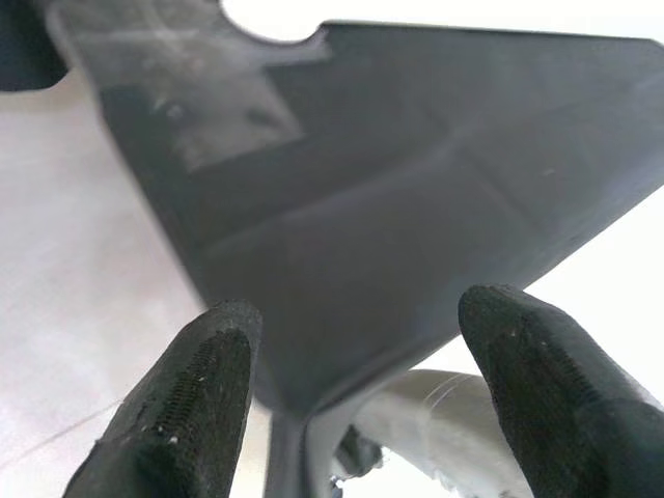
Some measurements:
Query: how far between the surface at (588,410) and the surface at (369,63)
(A) 60.1 centimetres (B) 28.1 centimetres
Result: (B)
Query: Guess how far the surface at (247,46) is from the lens.
(A) 55.9 centimetres (B) 12.1 centimetres (C) 26.1 centimetres
Result: (C)
Query: What's the z-distance of the surface at (205,22) from the camera?
(A) 48.3 centimetres (B) 25.8 centimetres
Result: (B)
Query: From where this photo was taken, how far away is the surface at (369,63)?
(A) 29.5 centimetres (B) 20.8 centimetres (C) 14.7 centimetres
Result: (A)
